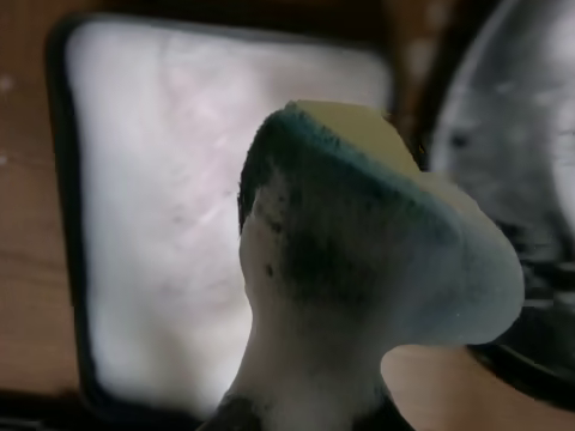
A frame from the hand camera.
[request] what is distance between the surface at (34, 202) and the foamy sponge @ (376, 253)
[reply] 28.7 cm
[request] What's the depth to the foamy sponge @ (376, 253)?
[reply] 7.9 cm
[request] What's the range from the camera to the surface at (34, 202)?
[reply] 28.5 cm
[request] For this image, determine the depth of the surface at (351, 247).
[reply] 8.0 cm
